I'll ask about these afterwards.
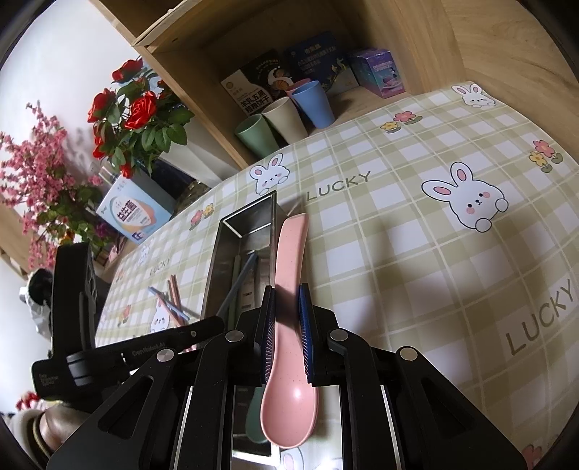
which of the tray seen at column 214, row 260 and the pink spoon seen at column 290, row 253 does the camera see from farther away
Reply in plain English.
Given the tray seen at column 214, row 260 and the pink spoon seen at column 290, row 253, the farther one from the lens is the tray.

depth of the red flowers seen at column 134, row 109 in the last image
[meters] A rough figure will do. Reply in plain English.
The camera is separated from the red flowers seen at column 134, row 109 in the last image by 0.29 m.

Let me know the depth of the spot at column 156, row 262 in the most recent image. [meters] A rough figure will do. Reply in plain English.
The distance from the camera to the spot at column 156, row 262 in the most recent image is 0.47 m.

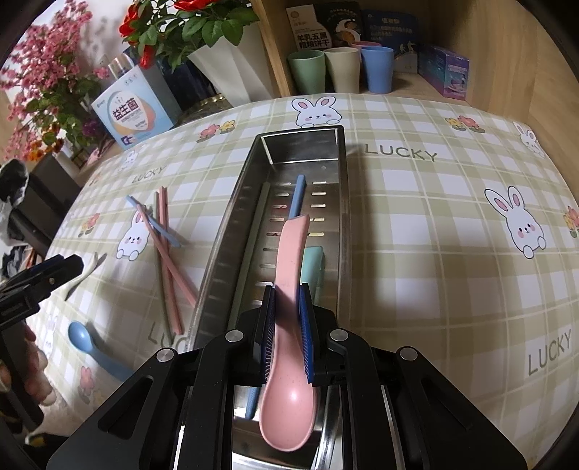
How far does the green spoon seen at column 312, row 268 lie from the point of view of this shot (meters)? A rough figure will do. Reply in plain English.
The scene depth at the green spoon seen at column 312, row 268 is 0.16 m.

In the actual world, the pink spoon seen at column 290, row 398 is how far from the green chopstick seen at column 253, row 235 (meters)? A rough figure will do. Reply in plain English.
The direct distance between the pink spoon seen at column 290, row 398 and the green chopstick seen at column 253, row 235 works out to 0.14 m.

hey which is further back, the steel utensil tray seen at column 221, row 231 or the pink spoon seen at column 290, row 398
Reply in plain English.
Of the two, the steel utensil tray seen at column 221, row 231 and the pink spoon seen at column 290, row 398, the farther is the steel utensil tray.

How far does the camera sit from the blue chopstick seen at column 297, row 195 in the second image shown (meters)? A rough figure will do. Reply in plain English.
The range from the camera to the blue chopstick seen at column 297, row 195 in the second image shown is 0.21 m.

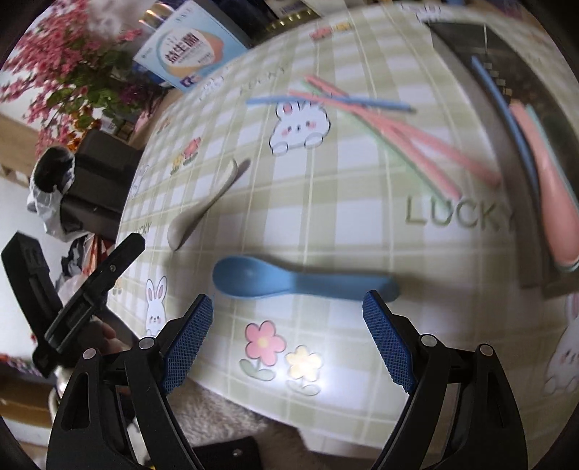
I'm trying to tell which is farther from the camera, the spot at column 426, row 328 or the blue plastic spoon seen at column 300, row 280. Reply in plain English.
For the spot at column 426, row 328 versus the blue plastic spoon seen at column 300, row 280, the deeper object is the blue plastic spoon seen at column 300, row 280.

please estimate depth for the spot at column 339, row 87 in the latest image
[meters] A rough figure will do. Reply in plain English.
From the look of it, the spot at column 339, row 87 in the latest image is 0.20 m from the camera.

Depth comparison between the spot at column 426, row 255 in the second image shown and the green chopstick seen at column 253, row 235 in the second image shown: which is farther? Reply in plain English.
Measured from the camera, the farther of the spot at column 426, row 255 in the second image shown and the green chopstick seen at column 253, row 235 in the second image shown is the green chopstick seen at column 253, row 235 in the second image shown.

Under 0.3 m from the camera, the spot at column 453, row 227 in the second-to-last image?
Yes

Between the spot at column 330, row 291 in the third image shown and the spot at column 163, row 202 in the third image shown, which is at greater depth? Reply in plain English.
Between the spot at column 330, row 291 in the third image shown and the spot at column 163, row 202 in the third image shown, the more distant from the lens is the spot at column 163, row 202 in the third image shown.

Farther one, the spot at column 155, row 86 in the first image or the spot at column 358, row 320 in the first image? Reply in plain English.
Of the spot at column 155, row 86 in the first image and the spot at column 358, row 320 in the first image, the camera is farther from the spot at column 155, row 86 in the first image.

